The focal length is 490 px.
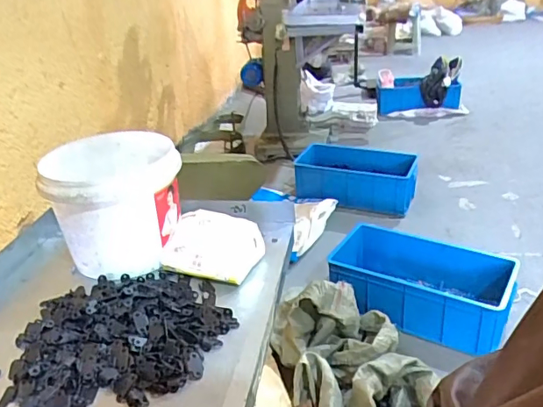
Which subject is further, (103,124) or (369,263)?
(103,124)

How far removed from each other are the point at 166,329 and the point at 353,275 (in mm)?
1271

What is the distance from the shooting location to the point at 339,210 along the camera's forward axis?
2.400 metres

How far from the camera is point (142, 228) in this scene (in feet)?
2.221

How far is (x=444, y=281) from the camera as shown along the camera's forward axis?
6.052 ft

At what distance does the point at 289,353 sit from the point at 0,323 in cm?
95.2

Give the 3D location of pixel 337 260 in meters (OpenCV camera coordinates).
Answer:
(0.236, 0.206, 1.766)

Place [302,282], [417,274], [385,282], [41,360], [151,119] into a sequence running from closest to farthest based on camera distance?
[41,360] → [385,282] → [417,274] → [302,282] → [151,119]

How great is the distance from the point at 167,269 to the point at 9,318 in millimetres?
207

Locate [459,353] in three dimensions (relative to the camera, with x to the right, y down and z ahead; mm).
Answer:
(607, 484, 1594)

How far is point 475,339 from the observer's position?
1562 mm

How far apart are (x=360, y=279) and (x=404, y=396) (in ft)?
1.435

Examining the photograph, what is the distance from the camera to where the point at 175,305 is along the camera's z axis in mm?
608

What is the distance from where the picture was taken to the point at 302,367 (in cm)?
134.3

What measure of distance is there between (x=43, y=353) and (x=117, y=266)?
15.6 centimetres

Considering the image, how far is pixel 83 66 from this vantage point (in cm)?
215.8

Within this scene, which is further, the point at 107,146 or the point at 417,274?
the point at 417,274

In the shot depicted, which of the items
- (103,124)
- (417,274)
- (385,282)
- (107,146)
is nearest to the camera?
(107,146)

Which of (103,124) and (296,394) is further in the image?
(103,124)

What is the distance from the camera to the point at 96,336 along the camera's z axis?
561 mm

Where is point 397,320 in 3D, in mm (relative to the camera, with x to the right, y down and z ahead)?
(427, 396, 1668)

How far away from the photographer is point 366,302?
1658mm

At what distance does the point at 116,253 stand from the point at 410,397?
3.413ft
